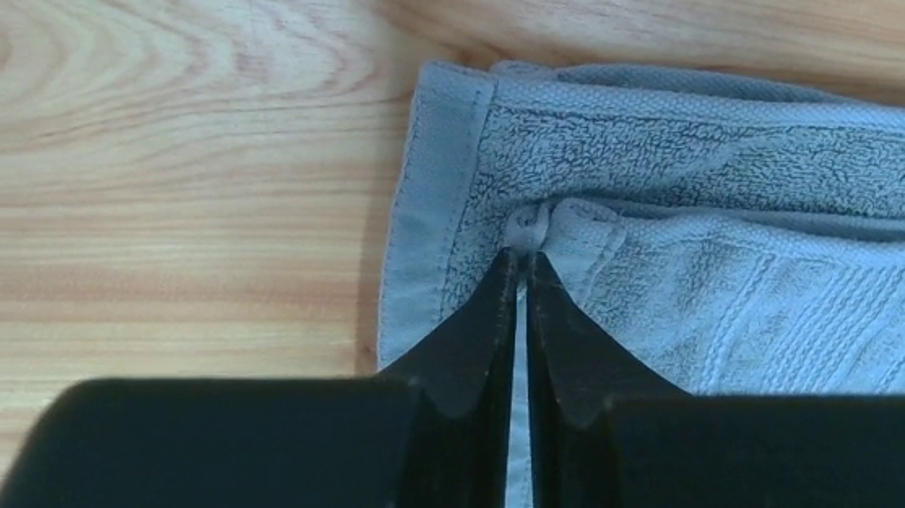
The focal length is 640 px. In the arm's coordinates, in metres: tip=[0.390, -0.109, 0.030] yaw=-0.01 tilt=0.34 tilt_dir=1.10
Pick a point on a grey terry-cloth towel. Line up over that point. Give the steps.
Grey terry-cloth towel: at (769, 236)
Spot straight below the gripper: (516, 250)
Error right in the image ≈ 0.065 m
Error up in the image ≈ 0.000 m
Image right, in the arm's axes = (cos(yaw), sin(yaw)) = (cos(-0.01), sin(-0.01)) = (1.000, -0.010)
Image up, in the arm's axes = (-sin(yaw), cos(yaw)) = (0.010, 1.000)
Move = error right × image right + error up × image up = 0.065 × (1.000, -0.010) + 0.000 × (0.010, 1.000) = (0.065, -0.001) m
Goal = tip + move = (0.390, -0.109) + (0.065, -0.001) = (0.455, -0.110) m
Distance to move = √(0.065² + (-0.001)²) = 0.065 m
Lined up to begin with (within 0.02 m)? 0.065 ≥ 0.02, so no
